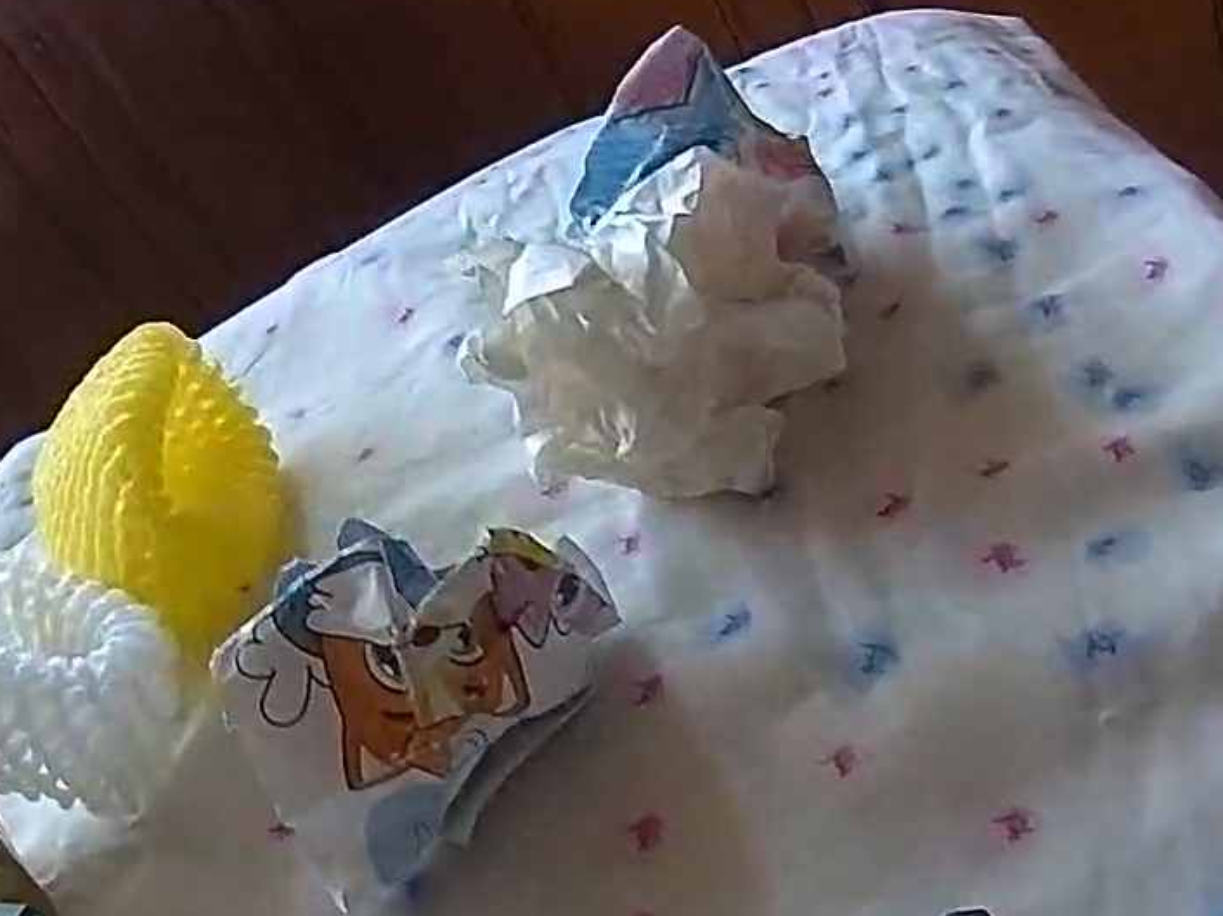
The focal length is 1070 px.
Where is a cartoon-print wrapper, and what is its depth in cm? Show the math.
Position in the image: (388, 684)
Opposite edges: (281, 820), (521, 533)
Span in the image = sqrt((521 - 281)^2 + (820 - 533)^2) = 374 px
Physical span ≈ 6.2 cm
Depth = focal length * physical span / span in the image = 1070 * 6.2 / 374 = 17.7 cm
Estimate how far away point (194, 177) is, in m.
1.397
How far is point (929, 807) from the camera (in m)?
0.153
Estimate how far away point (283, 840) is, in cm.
21.6
